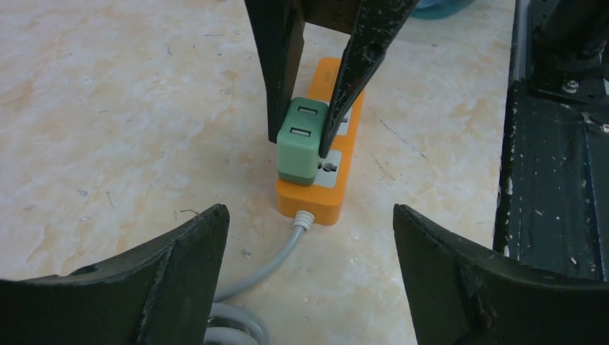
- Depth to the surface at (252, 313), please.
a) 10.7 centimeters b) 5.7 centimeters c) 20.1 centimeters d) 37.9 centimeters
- c) 20.1 centimeters
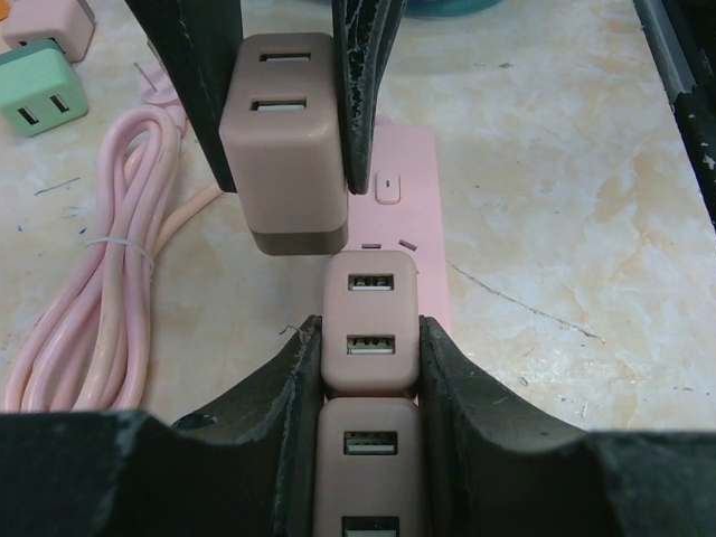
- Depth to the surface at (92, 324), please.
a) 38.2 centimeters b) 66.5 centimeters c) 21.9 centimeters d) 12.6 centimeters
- c) 21.9 centimeters
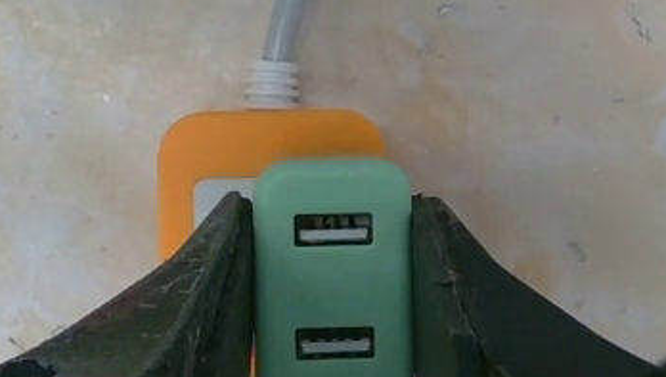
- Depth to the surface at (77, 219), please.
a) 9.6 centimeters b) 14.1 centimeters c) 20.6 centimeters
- c) 20.6 centimeters
